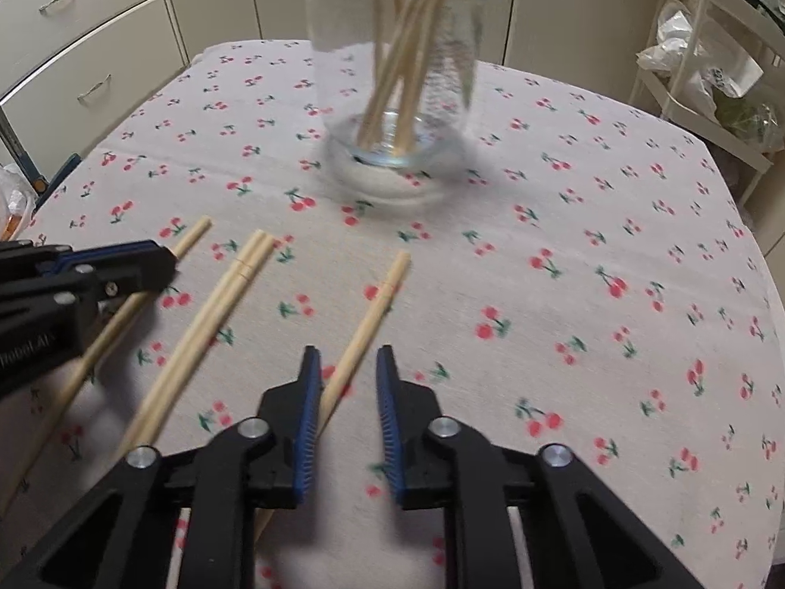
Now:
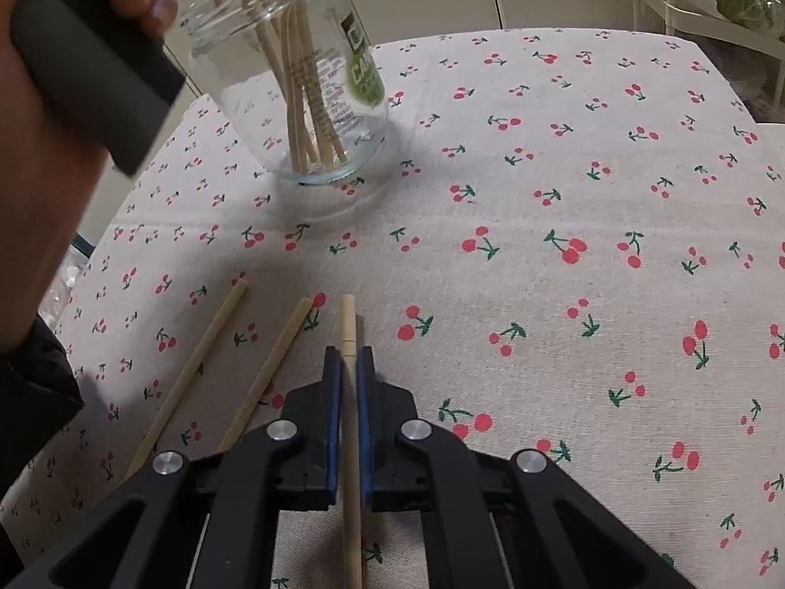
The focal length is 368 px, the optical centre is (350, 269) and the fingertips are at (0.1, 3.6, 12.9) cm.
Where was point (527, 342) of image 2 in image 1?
[585, 355]
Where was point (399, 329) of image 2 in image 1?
[477, 327]
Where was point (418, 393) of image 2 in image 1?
[496, 390]
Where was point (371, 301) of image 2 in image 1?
[448, 296]
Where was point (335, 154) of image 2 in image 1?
[406, 143]
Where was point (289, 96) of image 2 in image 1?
[384, 73]
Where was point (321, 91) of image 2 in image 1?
[424, 82]
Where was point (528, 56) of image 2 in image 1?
[574, 111]
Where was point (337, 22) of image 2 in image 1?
[469, 24]
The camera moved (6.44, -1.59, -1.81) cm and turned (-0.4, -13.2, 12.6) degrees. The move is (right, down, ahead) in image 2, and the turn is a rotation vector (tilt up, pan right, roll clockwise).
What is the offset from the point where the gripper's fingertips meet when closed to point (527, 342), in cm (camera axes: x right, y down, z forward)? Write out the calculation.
Same point in image 1: (585, 355)
Lens distortion: too large to triangulate
Depth: about 11.6 cm
Right of the camera: about 6.2 cm
Down from the camera: about 2.5 cm
Offset = (right, down, depth) - fingertips = (6.2, 2.5, 11.6) - (0.1, 3.6, 12.9) = (6.1, -1.1, -1.3) cm
Would the fingertips close on that exact spot? no
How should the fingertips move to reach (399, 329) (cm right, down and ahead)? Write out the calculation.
Same point in image 1: (477, 327)
Lens distortion: small
Without the rotation = (477, 327) rotated by (0.4, 13.2, -12.6) degrees = (592, 289)
Shift in x = 592 - 399 = 193 px
Pixels from centre = 592 - 350 = 242 px
Depth = (focal length * move right - pixels from centre * move ahead) / shift = (368 * 6.44 - 242 * (-1.81)) / 193 = (2369.92 - (-438.02)) / 193 = 2807.94 / 193 = 14.5 cm
Right of the camera = (x - centre x) * depth / focal length = (399 - 350) * 14.5 / 368 = 1.9 cm
Down from the camera = (y - centre y) * depth / focal length = (329 - 269) * 14.5 / 368 = 2.4 cm
Offset = (right, down, depth) - fingertips = (1.9, 2.4, 14.5) - (0.1, 3.6, 12.9) = (1.8, -1.2, 1.6) cm
Would the fingertips close on that exact spot? no
